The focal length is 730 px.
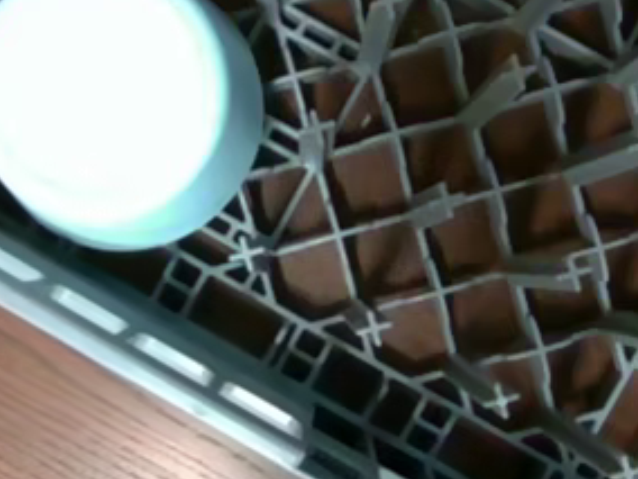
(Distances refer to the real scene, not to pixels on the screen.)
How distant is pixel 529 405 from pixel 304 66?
19.4 centimetres

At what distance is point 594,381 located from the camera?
0.35m

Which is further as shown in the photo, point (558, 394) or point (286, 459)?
point (558, 394)

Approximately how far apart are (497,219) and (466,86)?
6.4cm

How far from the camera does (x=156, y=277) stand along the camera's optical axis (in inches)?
13.58

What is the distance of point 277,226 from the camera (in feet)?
1.14

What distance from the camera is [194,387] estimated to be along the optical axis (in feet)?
0.88

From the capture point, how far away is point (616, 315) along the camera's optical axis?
1.116ft

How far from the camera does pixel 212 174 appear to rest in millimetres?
279

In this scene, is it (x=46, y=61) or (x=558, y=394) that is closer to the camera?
(x=46, y=61)

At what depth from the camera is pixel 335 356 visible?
34.9cm

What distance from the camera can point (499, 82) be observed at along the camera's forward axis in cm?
32.2

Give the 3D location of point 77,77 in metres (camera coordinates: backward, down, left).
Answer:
(-0.263, -0.059, 0.088)

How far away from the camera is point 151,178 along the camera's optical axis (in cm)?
26.6

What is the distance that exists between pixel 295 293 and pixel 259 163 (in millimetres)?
64

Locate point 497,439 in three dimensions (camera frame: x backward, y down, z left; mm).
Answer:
(-351, 96, -85)

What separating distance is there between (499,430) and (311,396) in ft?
0.30

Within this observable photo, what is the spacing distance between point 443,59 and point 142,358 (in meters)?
0.20

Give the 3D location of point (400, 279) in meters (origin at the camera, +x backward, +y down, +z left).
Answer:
(-0.352, 0.020, -0.039)

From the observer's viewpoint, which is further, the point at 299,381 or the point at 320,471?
the point at 299,381

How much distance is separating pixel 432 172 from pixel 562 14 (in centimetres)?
9.6
